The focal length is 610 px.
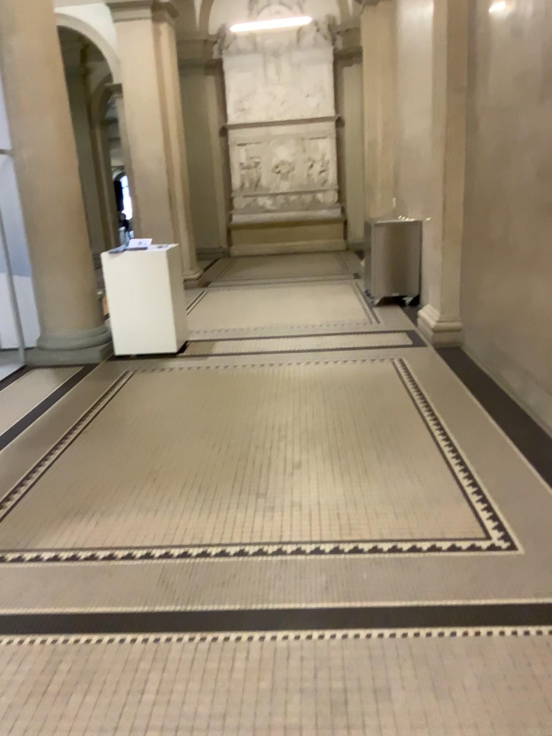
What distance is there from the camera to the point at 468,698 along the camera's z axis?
5.80 ft

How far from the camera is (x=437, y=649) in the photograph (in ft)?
6.43

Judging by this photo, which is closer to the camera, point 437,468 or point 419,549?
point 419,549

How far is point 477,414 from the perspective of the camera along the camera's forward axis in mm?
3898

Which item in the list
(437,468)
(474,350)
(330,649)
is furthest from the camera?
(474,350)

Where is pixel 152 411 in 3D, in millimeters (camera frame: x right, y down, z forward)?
(-862, 361, 4293)

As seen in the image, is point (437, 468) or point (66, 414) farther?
point (66, 414)

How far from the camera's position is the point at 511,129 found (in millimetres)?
3926

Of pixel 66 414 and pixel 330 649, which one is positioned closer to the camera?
pixel 330 649

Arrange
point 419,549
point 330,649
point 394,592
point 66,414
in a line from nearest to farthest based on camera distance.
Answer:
point 330,649 < point 394,592 < point 419,549 < point 66,414

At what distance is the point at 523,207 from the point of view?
3807 millimetres

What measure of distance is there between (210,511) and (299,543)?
52 centimetres

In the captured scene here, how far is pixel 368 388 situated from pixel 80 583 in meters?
2.63

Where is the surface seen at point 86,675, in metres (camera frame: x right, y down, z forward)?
(-0.60, 1.01, 1.95)

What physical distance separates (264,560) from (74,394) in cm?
282

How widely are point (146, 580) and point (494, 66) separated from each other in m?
3.95

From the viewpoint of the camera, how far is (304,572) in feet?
7.86

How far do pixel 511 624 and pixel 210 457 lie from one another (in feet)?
6.22

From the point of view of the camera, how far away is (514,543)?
2514 mm

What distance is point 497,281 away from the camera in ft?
14.2

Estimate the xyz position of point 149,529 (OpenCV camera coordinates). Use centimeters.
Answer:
(-57, 77, 278)

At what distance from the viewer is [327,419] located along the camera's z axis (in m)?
3.96

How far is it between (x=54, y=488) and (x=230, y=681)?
5.63ft
